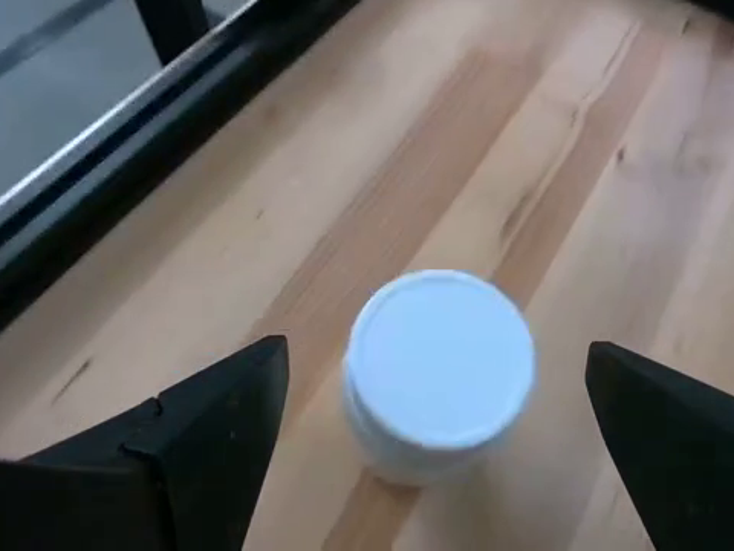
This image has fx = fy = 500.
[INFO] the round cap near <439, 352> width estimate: 3.5 cm
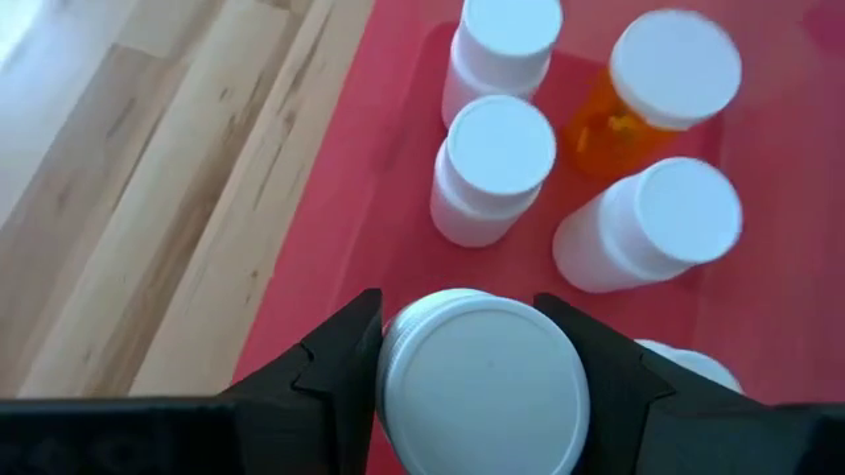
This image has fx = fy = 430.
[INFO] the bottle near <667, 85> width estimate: 3.8 cm
